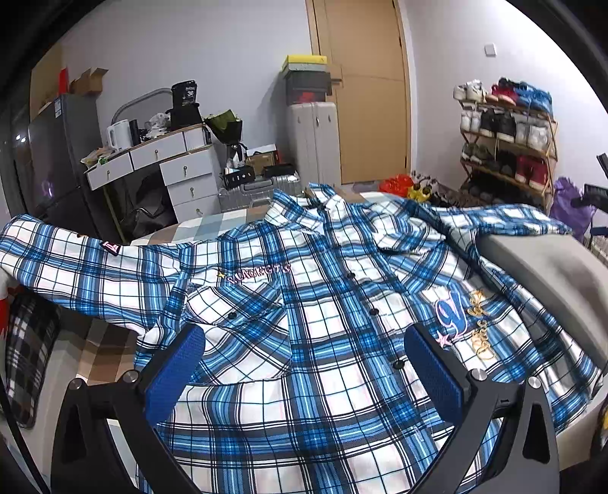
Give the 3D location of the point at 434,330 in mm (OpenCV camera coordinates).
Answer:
(147, 81, 224)

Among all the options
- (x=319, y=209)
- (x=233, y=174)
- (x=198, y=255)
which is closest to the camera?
(x=198, y=255)

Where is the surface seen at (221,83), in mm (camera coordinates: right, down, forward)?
(-597, -1274, 1266)

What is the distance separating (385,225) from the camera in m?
0.408

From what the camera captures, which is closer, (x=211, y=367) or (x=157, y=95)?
(x=211, y=367)

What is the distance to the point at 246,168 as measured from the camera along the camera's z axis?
3.668ft

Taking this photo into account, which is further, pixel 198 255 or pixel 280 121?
pixel 280 121

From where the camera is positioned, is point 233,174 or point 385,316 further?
point 233,174

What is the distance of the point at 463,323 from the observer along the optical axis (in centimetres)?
22.3

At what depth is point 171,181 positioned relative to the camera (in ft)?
3.958

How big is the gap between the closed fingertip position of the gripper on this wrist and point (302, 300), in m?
0.162

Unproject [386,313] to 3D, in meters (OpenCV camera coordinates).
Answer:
(0.096, 0.064, 0.256)

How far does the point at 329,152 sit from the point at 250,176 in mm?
519

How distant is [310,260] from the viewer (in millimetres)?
354

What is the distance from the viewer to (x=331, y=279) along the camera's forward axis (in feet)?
1.045

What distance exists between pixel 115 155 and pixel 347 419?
1.631 metres

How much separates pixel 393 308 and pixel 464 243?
171 millimetres

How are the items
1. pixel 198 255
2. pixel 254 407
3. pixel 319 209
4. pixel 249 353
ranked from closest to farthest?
pixel 254 407 → pixel 249 353 → pixel 198 255 → pixel 319 209

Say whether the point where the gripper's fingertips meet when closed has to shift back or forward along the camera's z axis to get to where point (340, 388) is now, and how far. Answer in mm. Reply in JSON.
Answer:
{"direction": "forward", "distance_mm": 57}

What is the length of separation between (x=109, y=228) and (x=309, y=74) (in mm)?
1735

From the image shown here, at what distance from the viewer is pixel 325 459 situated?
0.133 metres

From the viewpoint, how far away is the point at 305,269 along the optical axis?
0.340m

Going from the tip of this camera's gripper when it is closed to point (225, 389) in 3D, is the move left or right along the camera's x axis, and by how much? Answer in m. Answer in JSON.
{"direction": "left", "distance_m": 0.077}

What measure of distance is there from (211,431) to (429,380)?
0.624 ft

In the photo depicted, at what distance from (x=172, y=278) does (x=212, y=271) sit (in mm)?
65

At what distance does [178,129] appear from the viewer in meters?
1.091

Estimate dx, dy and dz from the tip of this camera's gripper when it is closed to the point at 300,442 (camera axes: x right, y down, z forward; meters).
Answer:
(-0.003, 0.115, 0.016)
